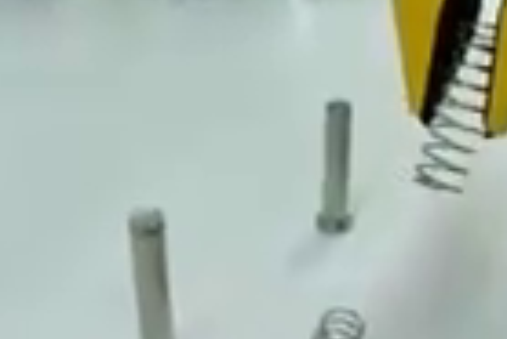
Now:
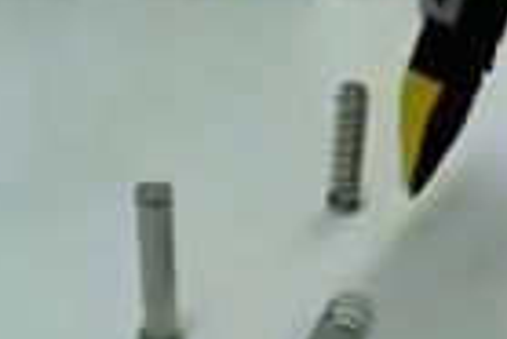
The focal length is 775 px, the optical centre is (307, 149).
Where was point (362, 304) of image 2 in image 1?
[354, 319]
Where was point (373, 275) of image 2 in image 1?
[364, 291]
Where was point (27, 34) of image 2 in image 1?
[2, 55]
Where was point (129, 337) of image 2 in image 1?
out of view
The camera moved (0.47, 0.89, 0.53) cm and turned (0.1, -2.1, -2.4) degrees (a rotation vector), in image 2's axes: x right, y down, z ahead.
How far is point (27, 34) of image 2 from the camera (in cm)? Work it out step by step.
Same point in image 1: (2, 55)
Lens distortion: too large to triangulate
Estimated depth ≈ 61.3 cm
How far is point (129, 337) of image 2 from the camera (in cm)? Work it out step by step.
Same point in image 1: out of view, so can't triangulate
Estimated depth ≈ 25.7 cm
